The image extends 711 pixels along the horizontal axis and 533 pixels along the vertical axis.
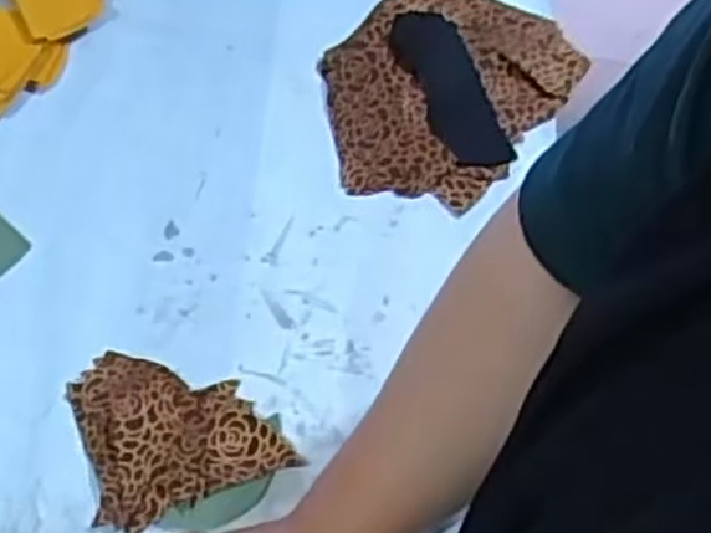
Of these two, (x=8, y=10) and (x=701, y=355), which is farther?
(x=8, y=10)

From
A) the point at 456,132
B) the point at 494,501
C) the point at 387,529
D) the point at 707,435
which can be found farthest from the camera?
the point at 456,132

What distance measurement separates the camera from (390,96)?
0.76 meters

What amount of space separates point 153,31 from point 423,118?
0.735ft

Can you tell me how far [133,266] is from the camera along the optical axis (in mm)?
700

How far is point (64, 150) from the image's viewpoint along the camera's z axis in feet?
2.40

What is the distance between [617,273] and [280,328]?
0.36 metres

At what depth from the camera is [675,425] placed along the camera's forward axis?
0.29 metres

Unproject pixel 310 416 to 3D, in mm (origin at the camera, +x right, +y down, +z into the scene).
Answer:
(-30, 98, 649)

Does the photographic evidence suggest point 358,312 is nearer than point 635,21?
Yes

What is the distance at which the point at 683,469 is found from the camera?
0.933 feet

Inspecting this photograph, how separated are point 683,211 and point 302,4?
560mm

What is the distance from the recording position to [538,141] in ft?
2.47

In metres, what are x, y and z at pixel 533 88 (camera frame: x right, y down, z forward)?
(0.138, -0.137, 0.772)

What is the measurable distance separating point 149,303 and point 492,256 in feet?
0.92

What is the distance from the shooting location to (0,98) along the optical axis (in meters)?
0.74

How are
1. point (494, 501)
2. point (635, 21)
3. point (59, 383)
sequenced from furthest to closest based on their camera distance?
point (635, 21), point (59, 383), point (494, 501)

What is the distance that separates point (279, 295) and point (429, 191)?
0.440 ft

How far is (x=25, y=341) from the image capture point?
669mm

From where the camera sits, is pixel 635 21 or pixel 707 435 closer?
pixel 707 435

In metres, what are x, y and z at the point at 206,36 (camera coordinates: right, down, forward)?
(-0.117, -0.181, 0.791)

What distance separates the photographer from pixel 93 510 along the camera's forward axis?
620 millimetres

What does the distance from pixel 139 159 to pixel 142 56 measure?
0.306 ft
